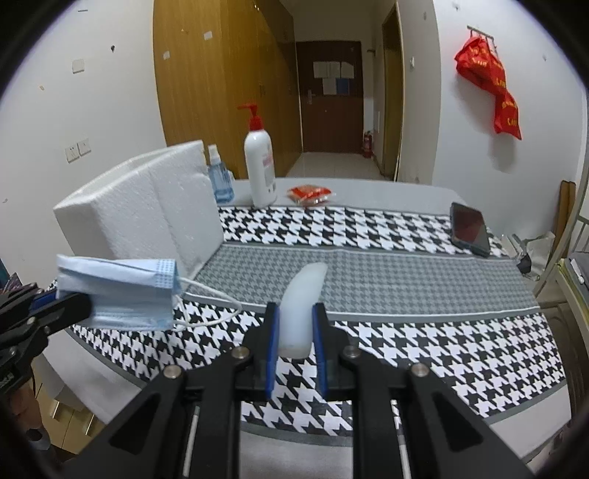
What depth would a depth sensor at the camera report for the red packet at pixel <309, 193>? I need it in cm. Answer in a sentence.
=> It's roughly 41.1 centimeters from the lens.
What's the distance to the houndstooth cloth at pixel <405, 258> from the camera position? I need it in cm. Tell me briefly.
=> 28.6 centimeters from the camera.
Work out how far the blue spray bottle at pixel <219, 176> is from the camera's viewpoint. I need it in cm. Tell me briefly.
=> Maybe 43.5 centimeters.
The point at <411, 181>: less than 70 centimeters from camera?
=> no
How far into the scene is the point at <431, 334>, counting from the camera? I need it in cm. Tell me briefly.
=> 19.0 centimeters or so.
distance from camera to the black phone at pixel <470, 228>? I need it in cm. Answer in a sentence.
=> The black phone at pixel <470, 228> sits about 31.4 centimeters away.
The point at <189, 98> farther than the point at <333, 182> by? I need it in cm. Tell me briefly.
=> by 64.6 centimeters
